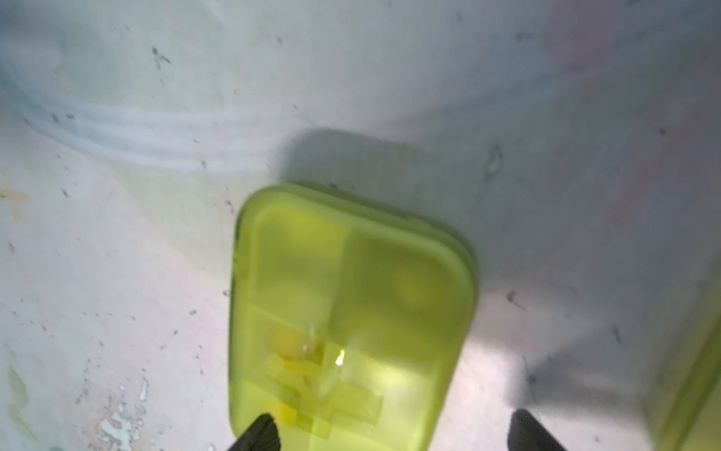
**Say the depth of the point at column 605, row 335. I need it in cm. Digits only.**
8.1

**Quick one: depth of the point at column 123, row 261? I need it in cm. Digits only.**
14.6

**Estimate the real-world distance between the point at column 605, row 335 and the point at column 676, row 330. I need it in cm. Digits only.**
1.6

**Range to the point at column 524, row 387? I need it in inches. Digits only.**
3.7

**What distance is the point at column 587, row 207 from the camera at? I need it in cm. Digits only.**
7.7

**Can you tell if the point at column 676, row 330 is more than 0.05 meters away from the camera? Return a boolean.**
true

